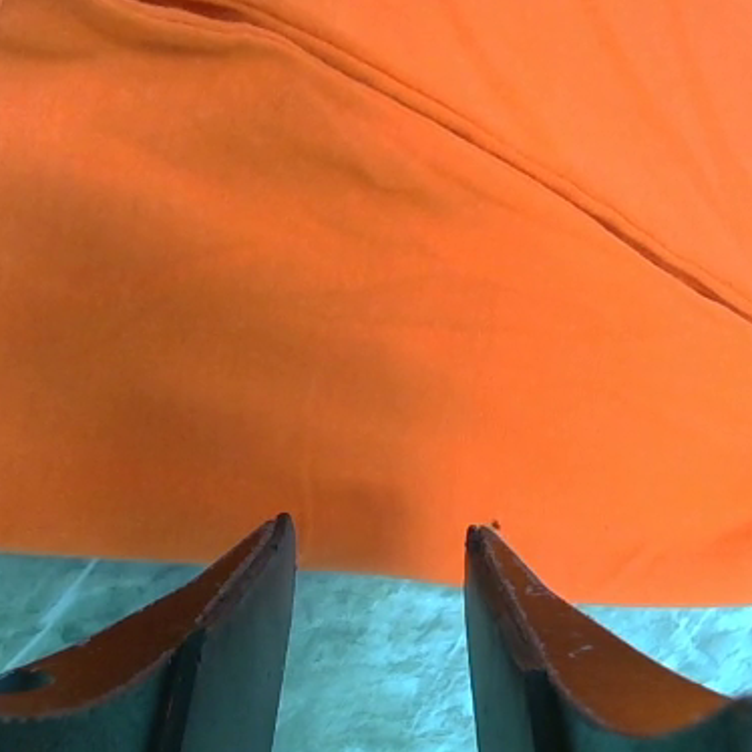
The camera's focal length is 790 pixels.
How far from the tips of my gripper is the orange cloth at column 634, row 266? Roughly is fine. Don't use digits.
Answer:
eleven centimetres
